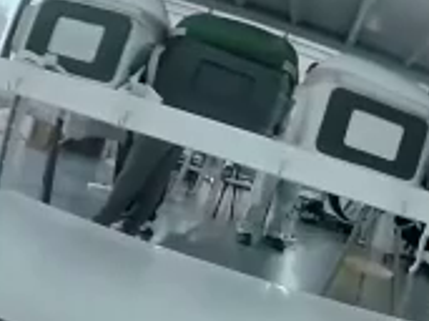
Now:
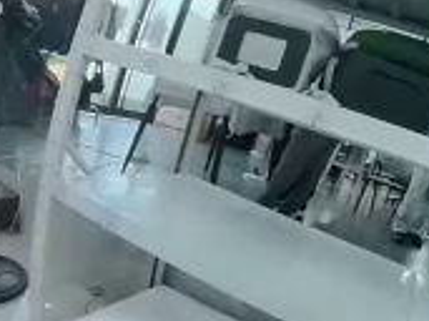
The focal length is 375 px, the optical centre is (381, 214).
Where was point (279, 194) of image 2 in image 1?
[123, 205]
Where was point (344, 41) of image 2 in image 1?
[172, 27]
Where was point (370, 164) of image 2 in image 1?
[227, 166]
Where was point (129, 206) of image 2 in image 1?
out of view
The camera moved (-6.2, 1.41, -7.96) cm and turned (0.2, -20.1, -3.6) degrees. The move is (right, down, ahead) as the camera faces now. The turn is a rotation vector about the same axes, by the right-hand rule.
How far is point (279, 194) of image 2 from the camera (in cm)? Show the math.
Match in image 1: (123, 205)
Lens distortion: too large to triangulate
Depth by eye ≈ 243.6 cm
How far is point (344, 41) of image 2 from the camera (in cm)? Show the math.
Match in image 1: (172, 27)
Lens distortion: too large to triangulate
Depth by eye ≈ 87.8 cm
